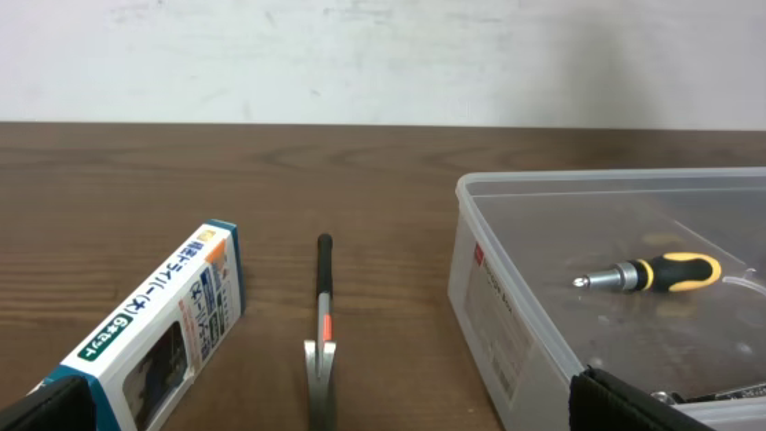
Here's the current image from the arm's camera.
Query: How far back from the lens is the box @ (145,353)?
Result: roughly 21.8 centimeters
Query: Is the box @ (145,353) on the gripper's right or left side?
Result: left
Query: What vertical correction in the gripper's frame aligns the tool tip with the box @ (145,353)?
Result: 7.5 centimeters down
